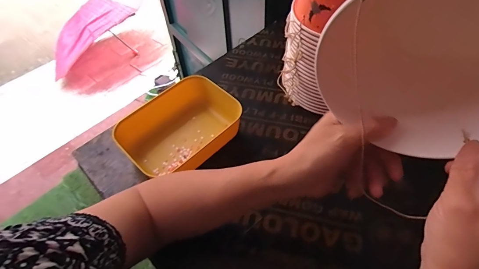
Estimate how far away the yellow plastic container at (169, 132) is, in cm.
50.3
